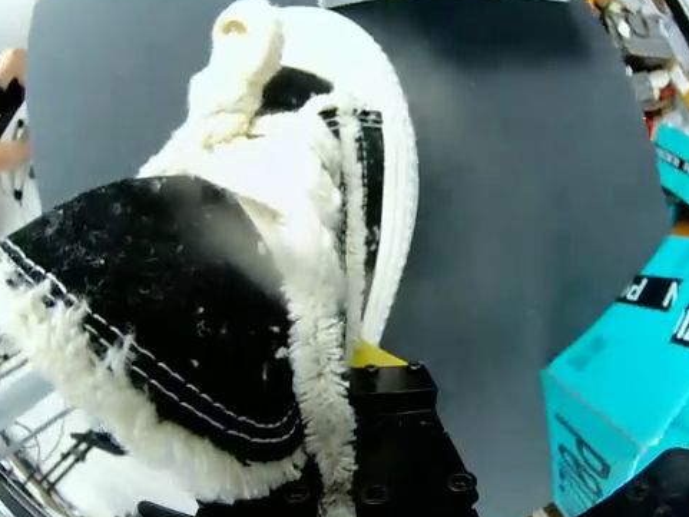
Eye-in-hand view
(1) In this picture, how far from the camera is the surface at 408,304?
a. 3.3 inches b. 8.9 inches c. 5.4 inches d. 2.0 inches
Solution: b.
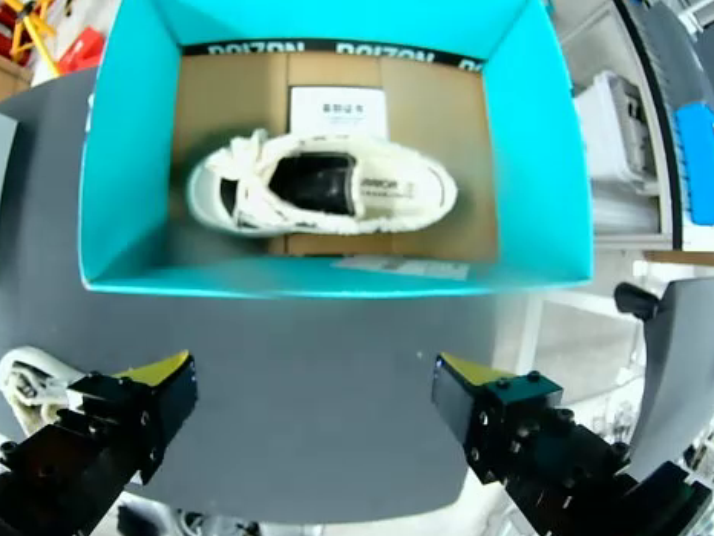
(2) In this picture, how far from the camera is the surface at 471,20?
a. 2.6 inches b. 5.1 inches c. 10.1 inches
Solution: c.
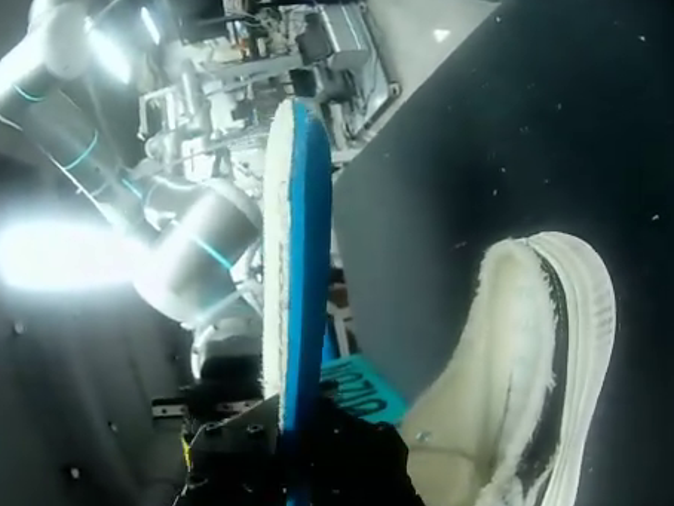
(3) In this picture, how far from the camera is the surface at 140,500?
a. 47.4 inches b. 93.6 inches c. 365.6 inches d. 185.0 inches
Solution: b.
